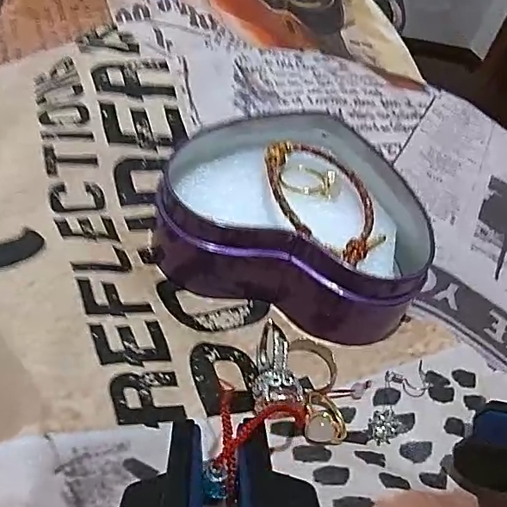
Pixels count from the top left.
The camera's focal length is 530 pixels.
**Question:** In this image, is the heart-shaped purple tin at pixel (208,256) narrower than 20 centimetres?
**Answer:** yes

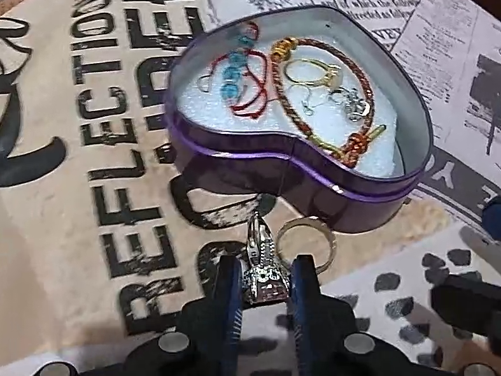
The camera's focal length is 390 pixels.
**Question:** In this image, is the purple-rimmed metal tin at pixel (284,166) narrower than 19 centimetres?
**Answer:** yes

